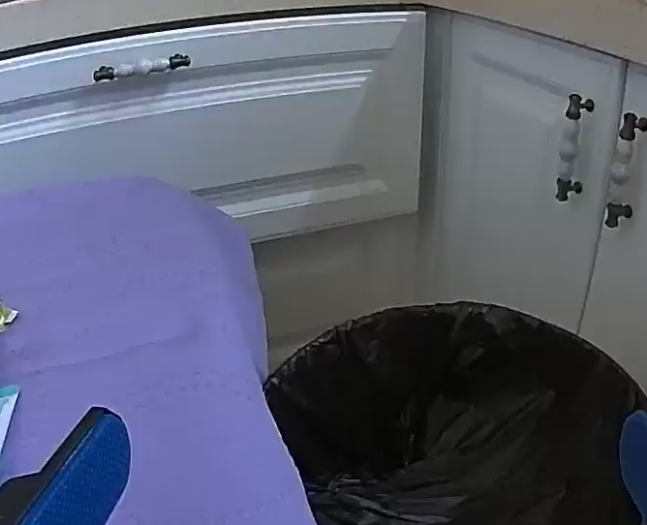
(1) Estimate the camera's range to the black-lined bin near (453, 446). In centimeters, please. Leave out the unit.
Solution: 47.2
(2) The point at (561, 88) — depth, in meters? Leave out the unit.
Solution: 0.592
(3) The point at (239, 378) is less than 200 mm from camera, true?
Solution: nope
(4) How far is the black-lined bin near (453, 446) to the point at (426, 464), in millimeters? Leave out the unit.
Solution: 28
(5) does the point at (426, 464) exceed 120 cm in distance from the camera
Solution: nope
